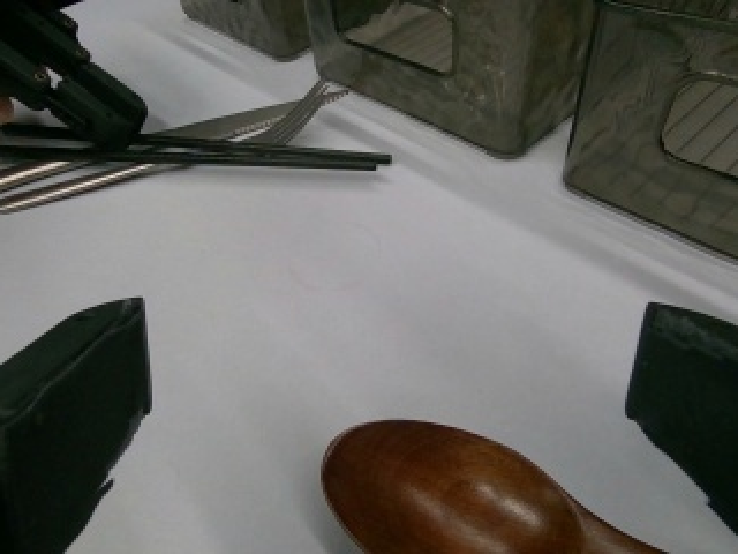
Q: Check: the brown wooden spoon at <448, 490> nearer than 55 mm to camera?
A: no
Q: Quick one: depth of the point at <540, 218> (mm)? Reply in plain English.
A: From where the picture was taken, the point at <540, 218> is about 209 mm away.
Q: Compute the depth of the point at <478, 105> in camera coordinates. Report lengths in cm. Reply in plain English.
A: The estimated depth of the point at <478, 105> from the camera is 22.7 cm.
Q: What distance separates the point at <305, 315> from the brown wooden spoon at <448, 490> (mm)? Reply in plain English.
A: The estimated distance from the brown wooden spoon at <448, 490> to the point at <305, 315> is 87 mm.
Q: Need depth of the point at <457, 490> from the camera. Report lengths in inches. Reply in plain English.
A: The point at <457, 490> lies at roughly 4.9 in from the camera.
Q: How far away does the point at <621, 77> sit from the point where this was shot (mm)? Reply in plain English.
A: Seen from the camera, the point at <621, 77> lies at a depth of 177 mm.
